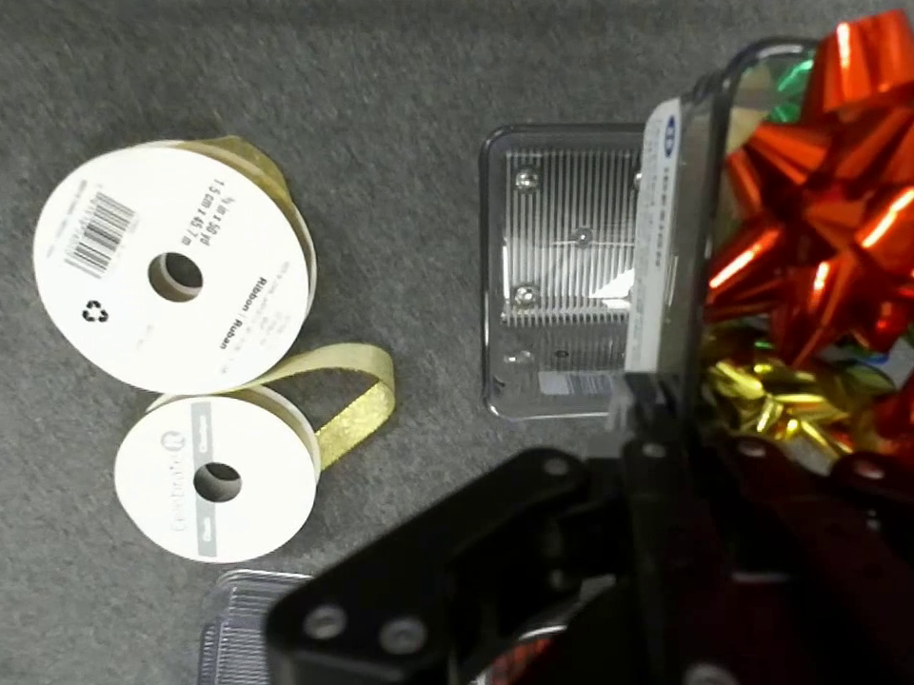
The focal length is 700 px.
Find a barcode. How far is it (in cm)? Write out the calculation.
Pixel: (108, 220)
Edge pixels: (80, 268), (117, 201)
Span in the image = sqrt((117 - 80)^2 + (268 - 201)^2) = 77 px
Real span ≈ 3.0 cm
Distance from the camera = focal length * real span / span in the image = 700 * 3.0 / 77 = 27.3 cm
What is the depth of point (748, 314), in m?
0.15
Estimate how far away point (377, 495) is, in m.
0.34
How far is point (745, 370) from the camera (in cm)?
15.3
